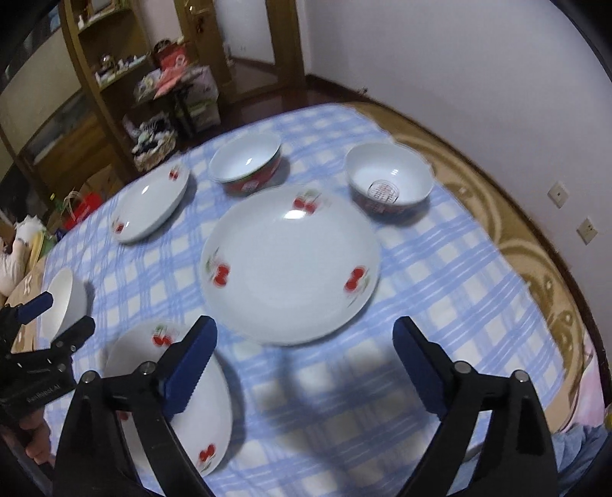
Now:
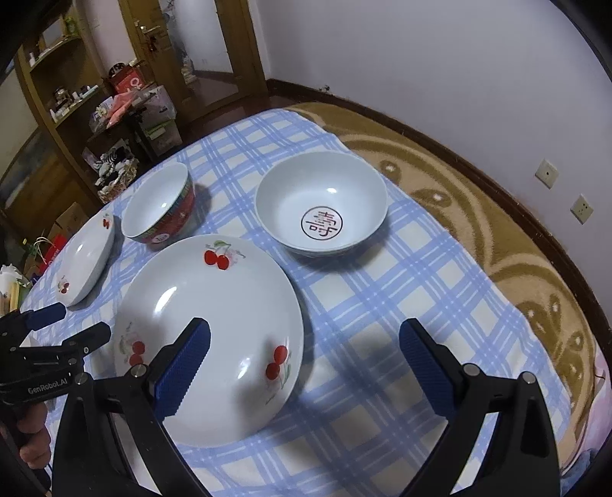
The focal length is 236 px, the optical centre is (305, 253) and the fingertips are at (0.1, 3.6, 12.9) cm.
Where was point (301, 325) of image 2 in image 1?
[378, 252]
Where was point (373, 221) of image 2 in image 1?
[421, 195]
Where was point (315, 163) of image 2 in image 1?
[382, 150]
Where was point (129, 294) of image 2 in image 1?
[219, 225]
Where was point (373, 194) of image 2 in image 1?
[422, 178]
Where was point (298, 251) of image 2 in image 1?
[375, 203]
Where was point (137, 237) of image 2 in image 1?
[229, 182]
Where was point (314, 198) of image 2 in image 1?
[379, 174]
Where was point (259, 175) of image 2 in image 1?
[332, 153]
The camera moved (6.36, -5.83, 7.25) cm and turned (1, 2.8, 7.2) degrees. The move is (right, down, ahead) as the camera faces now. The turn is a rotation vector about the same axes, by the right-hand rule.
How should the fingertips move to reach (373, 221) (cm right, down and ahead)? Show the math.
Match in image 1: (421, 195)
Lens distortion: too large to triangulate
Depth by eye ≈ 19.0 cm
Right of the camera ≈ 5.7 cm
Down from the camera ≈ -2.7 cm
Offset = (right, down, depth) − fingertips = (5.7, -2.7, 19.0) − (0.1, 3.6, 12.9) = (5.6, -6.3, 6.1) cm
Between the fingers? no
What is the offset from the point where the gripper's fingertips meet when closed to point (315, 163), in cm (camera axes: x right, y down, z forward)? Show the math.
Match in image 1: (382, 150)
Lens distortion: too large to triangulate
Depth by eye ≈ 22.3 cm
Right of the camera ≈ 1.0 cm
Down from the camera ≈ -9.0 cm
Offset = (right, down, depth) − fingertips = (1.0, -9.0, 22.3) − (0.1, 3.6, 12.9) = (0.9, -12.6, 9.4) cm
Between the fingers? no
